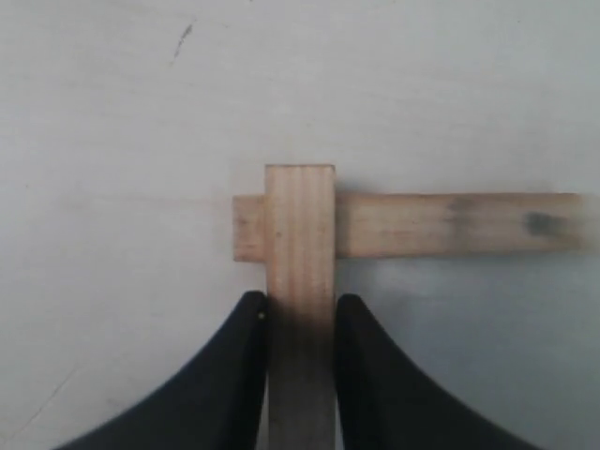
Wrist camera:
Checking: how far is the wooden stick at (x=301, y=280) from the spot at (x=254, y=379)? Answer: ~0.037 m
Between the wooden stick at (x=301, y=280) and the spot at (x=475, y=19), what's closest to the camera? Answer: The wooden stick at (x=301, y=280)
Find the distance between the spot at (x=394, y=415) and the camera. Answer: ~0.066 m
Looking at this photo, what's the depth of the spot at (x=107, y=404)? Answer: ~0.133 m
Distance of the spot at (x=167, y=166) from the lens? Answer: ~0.137 m
How far into the scene is the spot at (x=254, y=379), counting from the camera? Answer: ~0.077 m
Range to the spot at (x=281, y=378)? Answer: ~0.078 m
